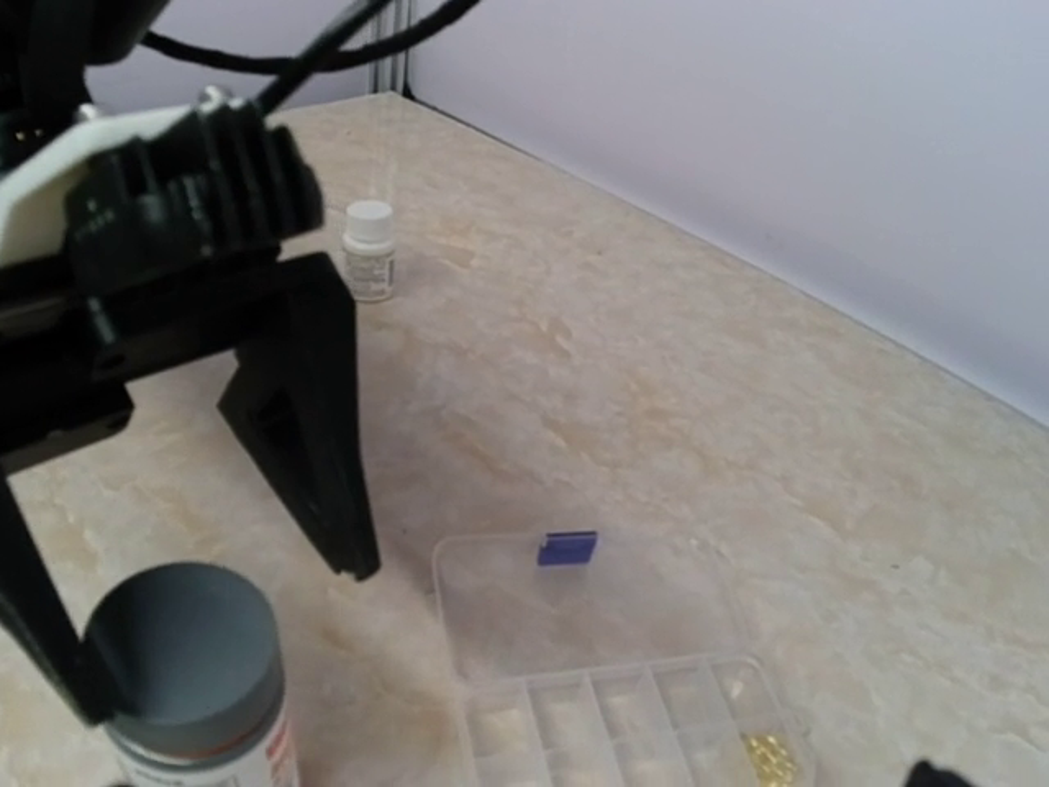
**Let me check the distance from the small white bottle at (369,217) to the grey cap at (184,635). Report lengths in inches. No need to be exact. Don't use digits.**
Fourteen inches.

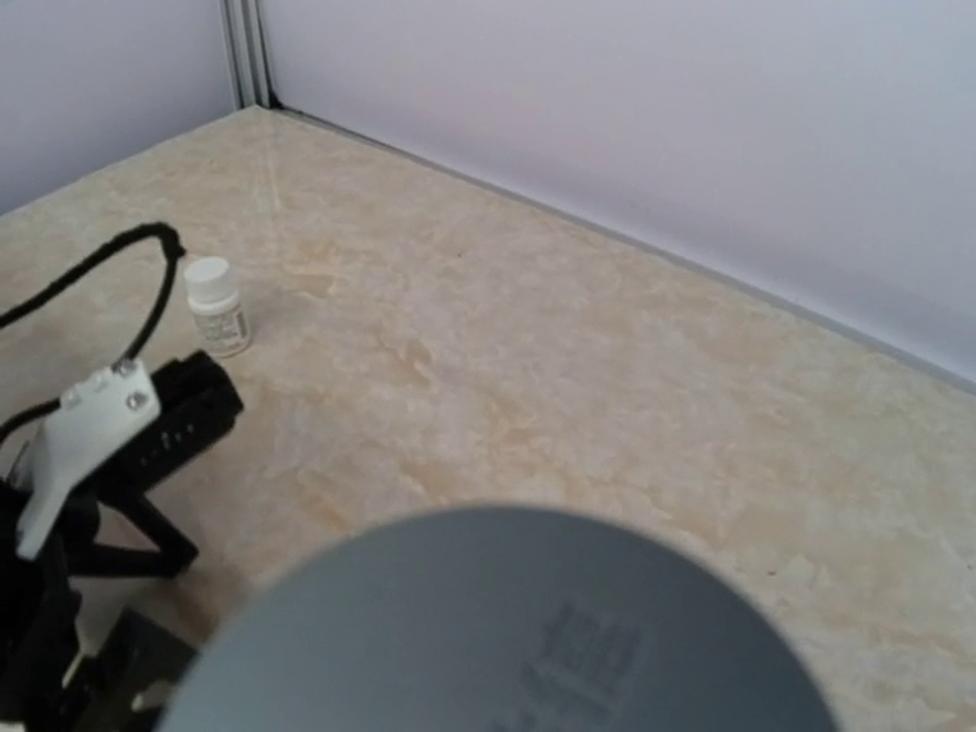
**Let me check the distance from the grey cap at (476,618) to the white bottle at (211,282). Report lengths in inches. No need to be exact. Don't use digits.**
Seventeen inches.

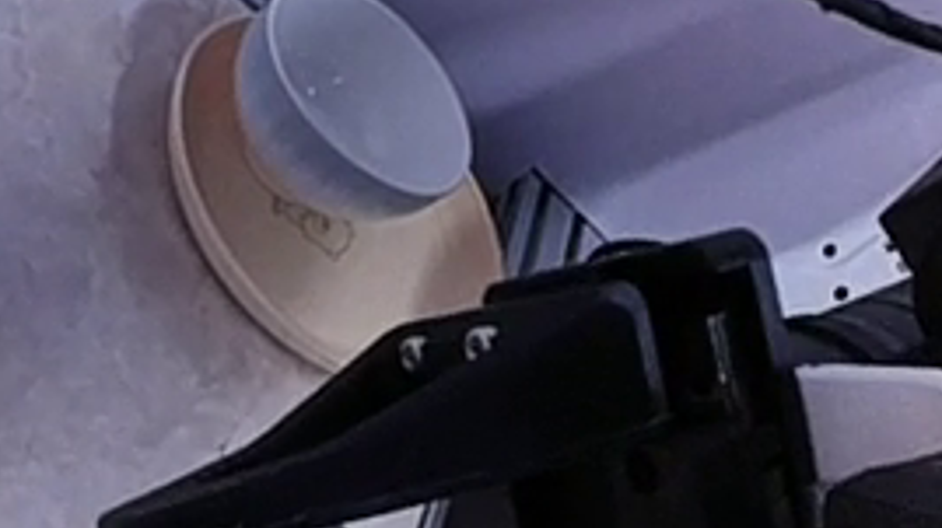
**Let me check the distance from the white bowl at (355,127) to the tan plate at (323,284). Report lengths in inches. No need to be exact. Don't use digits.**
Three inches.

